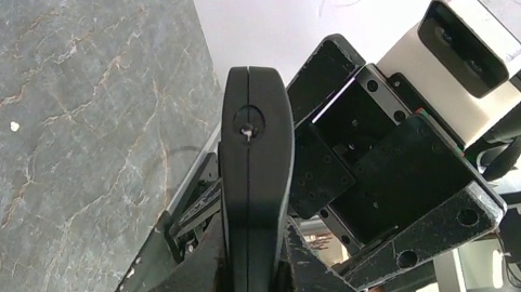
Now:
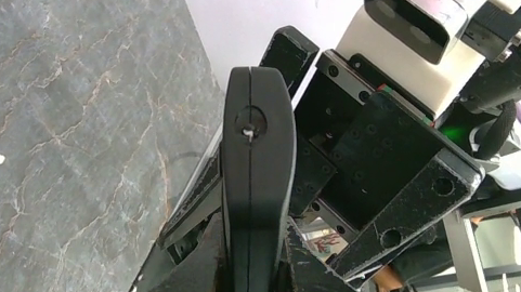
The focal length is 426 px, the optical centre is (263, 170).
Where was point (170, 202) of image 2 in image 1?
[169, 192]
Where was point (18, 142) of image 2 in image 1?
[33, 112]
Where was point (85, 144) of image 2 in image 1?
[93, 123]
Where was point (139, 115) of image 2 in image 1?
[144, 102]
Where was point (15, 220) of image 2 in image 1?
[25, 187]
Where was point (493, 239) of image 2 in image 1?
[472, 261]
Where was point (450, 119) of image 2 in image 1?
hidden
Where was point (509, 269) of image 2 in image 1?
out of view
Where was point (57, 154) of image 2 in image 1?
[68, 129]
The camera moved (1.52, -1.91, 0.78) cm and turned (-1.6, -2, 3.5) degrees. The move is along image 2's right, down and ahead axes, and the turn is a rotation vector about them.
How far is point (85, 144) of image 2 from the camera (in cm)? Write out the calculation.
In image 1: (93, 123)
Lens distortion: small
Without the rotation = (93, 123) rotated by (1.6, 2, -3.5) degrees = (107, 122)
Shift in x = 107 - 85 = 22 px
Pixels from centre = 107 - 263 = -156 px
Depth = (focal length * move right - pixels from centre * move ahead) / shift = (426 * 1.52 - (-156) * 0.78) / 22 = (647.52 - (-121.68)) / 22 = 769.2 / 22 = 35.0 cm
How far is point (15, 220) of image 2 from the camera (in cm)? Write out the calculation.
In image 1: (25, 187)
Lens distortion: small
Without the rotation = (25, 187) rotated by (1.6, 2, -3.5) degrees = (45, 189)
Shift in y = 189 - 220 = -31 px
Pixels from centre = 189 - 170 = 19 px
Depth = (focal length * move down - pixels from centre * move ahead) / shift = (426 * (-1.91) - 19 * 0.78) / (-31) = (-813.66 - 14.82) / (-31) = -828.48 / (-31) = 26.7 cm
